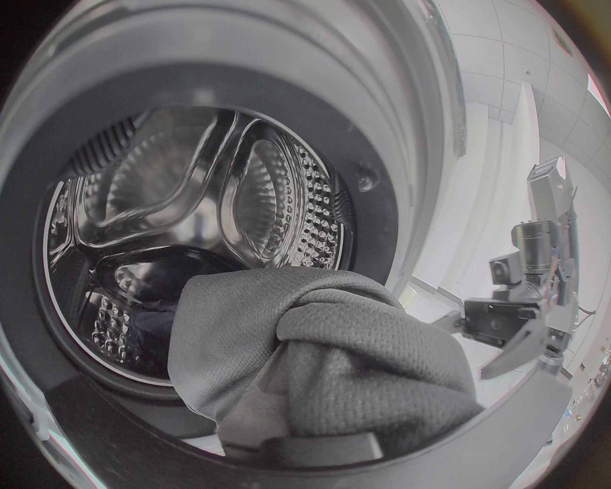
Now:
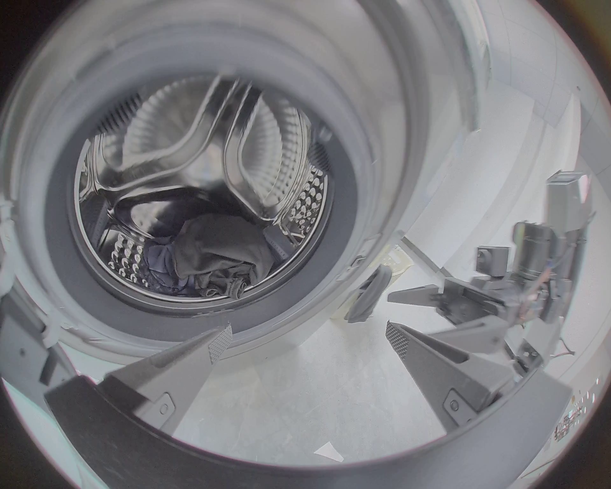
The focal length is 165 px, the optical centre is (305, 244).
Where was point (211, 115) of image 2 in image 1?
[201, 169]
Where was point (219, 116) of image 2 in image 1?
[212, 170]
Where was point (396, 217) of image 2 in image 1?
[413, 255]
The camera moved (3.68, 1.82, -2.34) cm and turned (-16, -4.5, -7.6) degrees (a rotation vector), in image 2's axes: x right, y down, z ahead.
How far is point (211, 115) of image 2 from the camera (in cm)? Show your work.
In image 1: (201, 169)
Lens distortion: too large to triangulate
Depth by eye ≈ 22.5 cm
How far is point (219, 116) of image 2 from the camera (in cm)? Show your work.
In image 1: (212, 170)
Lens distortion: too large to triangulate
Depth by eye ≈ 23.4 cm
